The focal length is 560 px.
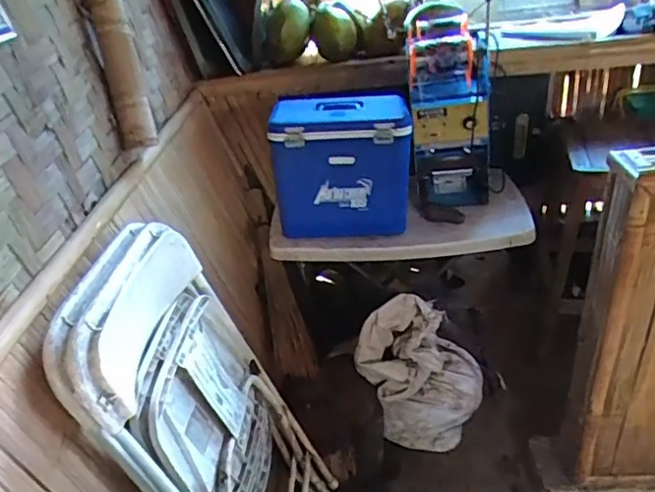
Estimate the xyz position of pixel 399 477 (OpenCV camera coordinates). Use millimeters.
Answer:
(205, 656, 1594)

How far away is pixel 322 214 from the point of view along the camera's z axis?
1534mm

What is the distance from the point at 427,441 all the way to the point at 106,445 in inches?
42.94

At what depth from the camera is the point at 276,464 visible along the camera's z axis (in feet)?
4.718

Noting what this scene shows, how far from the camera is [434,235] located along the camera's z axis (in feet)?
5.270

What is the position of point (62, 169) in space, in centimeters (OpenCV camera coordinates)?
(-48.5, -14.0, 103.0)

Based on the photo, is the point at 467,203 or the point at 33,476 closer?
the point at 33,476

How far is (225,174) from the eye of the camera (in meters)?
1.770

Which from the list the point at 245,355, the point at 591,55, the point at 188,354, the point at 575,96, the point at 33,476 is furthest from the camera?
the point at 575,96

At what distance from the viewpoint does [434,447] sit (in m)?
1.695

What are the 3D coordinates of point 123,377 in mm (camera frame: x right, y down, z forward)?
(-313, 201, 863)

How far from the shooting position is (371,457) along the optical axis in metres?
1.588

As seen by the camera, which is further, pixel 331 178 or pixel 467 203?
pixel 467 203

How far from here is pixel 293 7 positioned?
69.80 inches

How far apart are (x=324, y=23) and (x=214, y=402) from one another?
1.383 meters

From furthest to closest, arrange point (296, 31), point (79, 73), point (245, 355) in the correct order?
point (296, 31) > point (245, 355) > point (79, 73)

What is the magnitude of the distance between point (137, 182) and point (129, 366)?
0.518 metres

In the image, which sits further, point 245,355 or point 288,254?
point 288,254

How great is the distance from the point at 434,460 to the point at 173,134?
1192 millimetres

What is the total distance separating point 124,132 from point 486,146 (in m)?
0.989

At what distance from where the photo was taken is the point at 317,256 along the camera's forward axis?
61.12 inches

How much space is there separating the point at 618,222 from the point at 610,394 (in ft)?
1.541

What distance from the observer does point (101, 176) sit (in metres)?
1.168
